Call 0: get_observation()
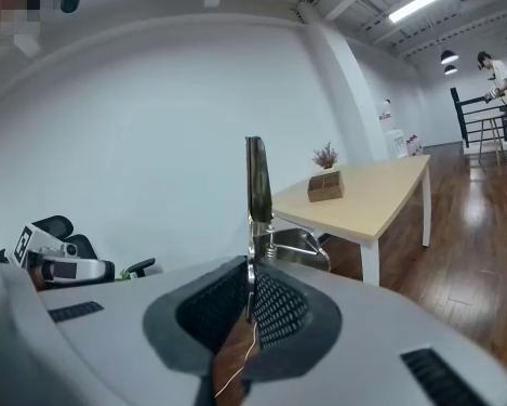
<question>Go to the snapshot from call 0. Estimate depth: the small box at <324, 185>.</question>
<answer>862 mm</answer>
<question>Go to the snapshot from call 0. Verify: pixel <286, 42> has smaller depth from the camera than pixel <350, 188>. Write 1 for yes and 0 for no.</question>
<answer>0</answer>
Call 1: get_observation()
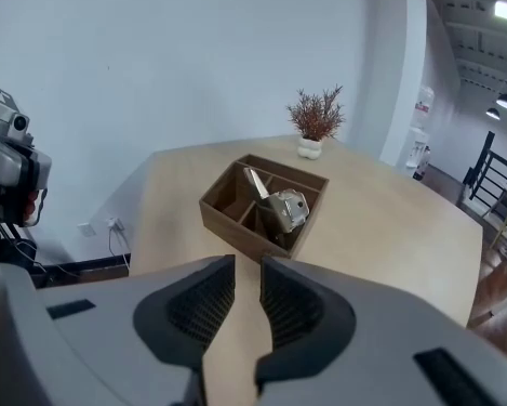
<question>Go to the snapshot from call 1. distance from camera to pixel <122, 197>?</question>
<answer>667 mm</answer>
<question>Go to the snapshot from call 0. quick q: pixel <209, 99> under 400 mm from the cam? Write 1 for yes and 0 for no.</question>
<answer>0</answer>
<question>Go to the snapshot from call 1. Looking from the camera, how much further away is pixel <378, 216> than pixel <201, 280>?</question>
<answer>299 mm</answer>
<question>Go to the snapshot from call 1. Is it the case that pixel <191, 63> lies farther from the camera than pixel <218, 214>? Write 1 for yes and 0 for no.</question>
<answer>1</answer>
